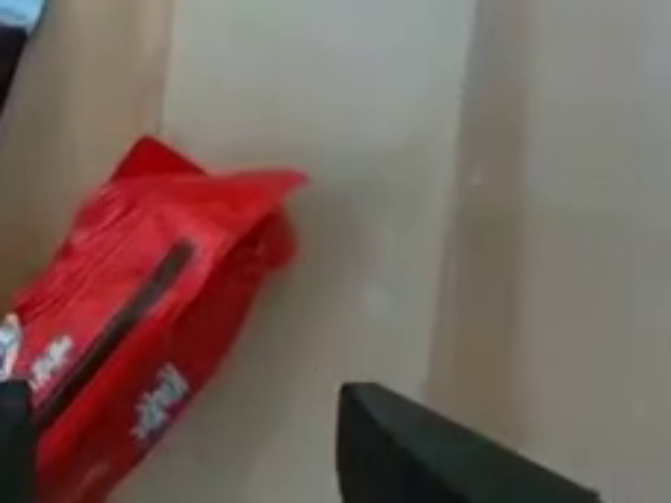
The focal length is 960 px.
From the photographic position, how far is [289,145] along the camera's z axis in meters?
0.145

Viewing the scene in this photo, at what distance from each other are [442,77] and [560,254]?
0.031 metres

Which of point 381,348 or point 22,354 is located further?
point 381,348

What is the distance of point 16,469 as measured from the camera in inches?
3.38

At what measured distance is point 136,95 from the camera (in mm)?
141

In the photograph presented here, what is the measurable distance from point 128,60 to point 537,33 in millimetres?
59

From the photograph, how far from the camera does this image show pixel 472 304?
0.497 ft

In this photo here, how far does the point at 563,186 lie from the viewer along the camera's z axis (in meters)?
0.151

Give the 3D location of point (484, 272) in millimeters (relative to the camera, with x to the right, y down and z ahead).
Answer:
(21, 3, 151)

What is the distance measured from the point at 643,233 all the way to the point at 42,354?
0.293 feet

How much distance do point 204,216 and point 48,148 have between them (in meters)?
0.029

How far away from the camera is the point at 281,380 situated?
149 millimetres

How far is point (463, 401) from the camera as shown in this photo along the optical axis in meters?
0.153

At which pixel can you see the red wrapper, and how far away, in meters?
[101, 372], 0.125 meters

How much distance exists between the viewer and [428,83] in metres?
0.147

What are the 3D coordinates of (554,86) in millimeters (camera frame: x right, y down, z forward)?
(30, -24, 150)
